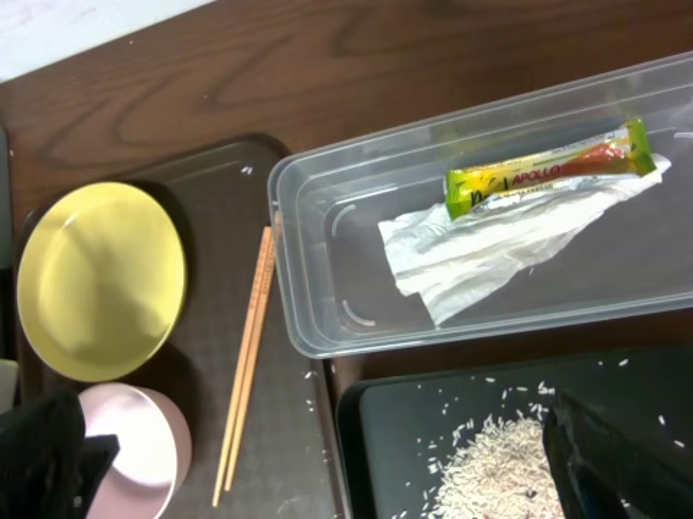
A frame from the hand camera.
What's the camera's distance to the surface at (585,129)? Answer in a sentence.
The distance between the lens and the surface at (585,129) is 33.8 cm.
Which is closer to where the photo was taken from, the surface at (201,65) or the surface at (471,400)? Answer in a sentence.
Of the surface at (201,65) and the surface at (471,400), nearest the camera position is the surface at (471,400).
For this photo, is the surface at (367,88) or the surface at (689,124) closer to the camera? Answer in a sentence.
Between the surface at (367,88) and the surface at (689,124), the one that comes first in depth is the surface at (689,124).
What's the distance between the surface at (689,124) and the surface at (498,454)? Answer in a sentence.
The segment joining the surface at (689,124) and the surface at (498,454) has a length of 27.0 cm.
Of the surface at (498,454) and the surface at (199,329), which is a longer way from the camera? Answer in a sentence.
When the surface at (498,454) and the surface at (199,329) are compared by camera distance, the farther is the surface at (199,329).
